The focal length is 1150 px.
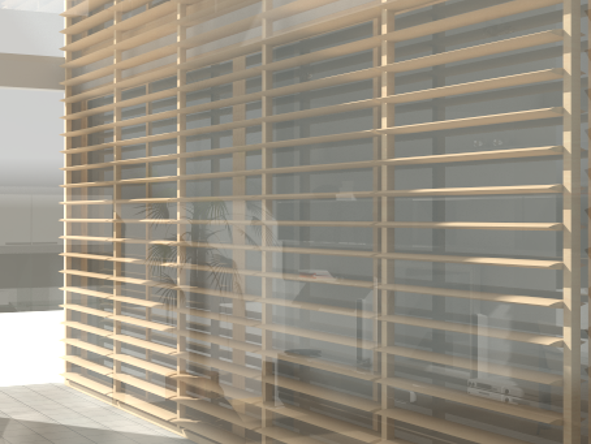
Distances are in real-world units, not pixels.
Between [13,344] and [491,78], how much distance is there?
194cm

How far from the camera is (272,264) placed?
3809 mm

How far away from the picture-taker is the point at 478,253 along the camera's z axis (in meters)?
4.19

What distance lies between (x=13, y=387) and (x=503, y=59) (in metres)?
2.08

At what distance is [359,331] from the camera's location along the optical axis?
3.96m

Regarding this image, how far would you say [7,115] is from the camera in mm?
3415

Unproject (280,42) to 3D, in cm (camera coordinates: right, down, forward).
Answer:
(-5, -59, 382)

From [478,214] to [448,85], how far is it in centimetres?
48

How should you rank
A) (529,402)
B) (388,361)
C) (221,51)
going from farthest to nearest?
(529,402) > (388,361) > (221,51)

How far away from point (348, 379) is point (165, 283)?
2.43 feet

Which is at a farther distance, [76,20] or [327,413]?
[327,413]

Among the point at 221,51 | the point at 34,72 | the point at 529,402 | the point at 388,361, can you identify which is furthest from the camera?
the point at 529,402

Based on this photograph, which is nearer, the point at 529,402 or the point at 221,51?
the point at 221,51

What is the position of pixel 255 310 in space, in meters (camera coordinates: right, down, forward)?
(-0.13, 0.29, 3.78)

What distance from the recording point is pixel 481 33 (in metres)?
4.19

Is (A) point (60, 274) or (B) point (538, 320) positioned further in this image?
(B) point (538, 320)

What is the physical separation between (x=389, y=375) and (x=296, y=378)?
14.4 inches

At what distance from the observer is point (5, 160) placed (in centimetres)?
342

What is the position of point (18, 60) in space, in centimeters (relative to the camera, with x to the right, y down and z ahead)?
(-80, -47, 343)

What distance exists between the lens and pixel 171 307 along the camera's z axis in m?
3.65

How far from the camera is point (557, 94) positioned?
4.36 metres

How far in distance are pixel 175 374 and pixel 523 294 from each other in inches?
55.0

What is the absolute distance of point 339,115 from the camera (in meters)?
3.92
